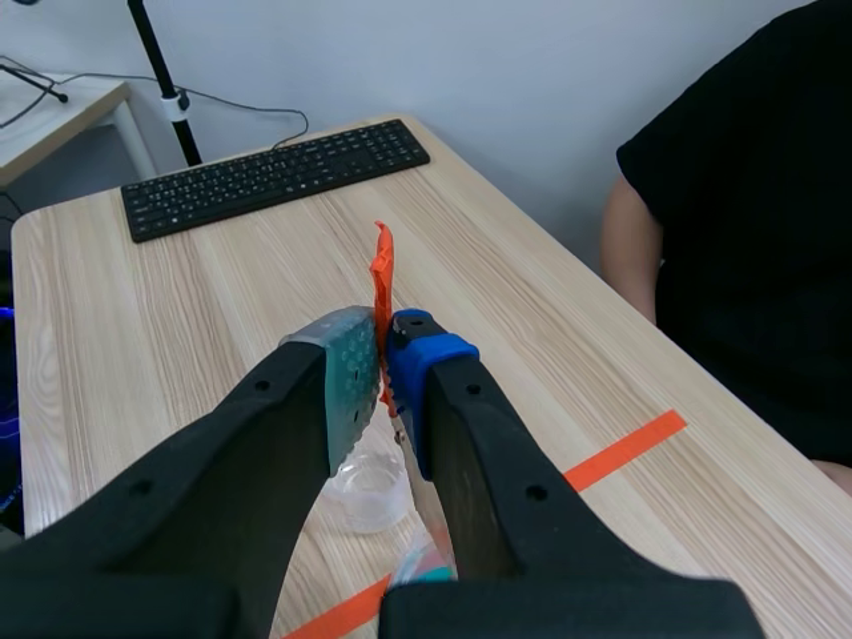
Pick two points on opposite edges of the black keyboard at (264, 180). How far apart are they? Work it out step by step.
Real span: about 41.4 cm
Edges: (126, 215), (416, 142)
Span in pixels = sqrt((416 - 126)^2 + (215 - 142)^2) = 299 px
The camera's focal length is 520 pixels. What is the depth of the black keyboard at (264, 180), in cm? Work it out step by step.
Distance = focal length * real span / span in pixels = 520 * 41.4 / 299 = 72.0 cm
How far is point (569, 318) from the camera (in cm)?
57.4
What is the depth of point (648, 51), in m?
0.752
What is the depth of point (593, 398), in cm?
50.5
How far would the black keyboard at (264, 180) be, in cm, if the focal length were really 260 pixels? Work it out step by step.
Distance = focal length * real span / span in pixels = 260 * 41.4 / 299 = 36.0 cm
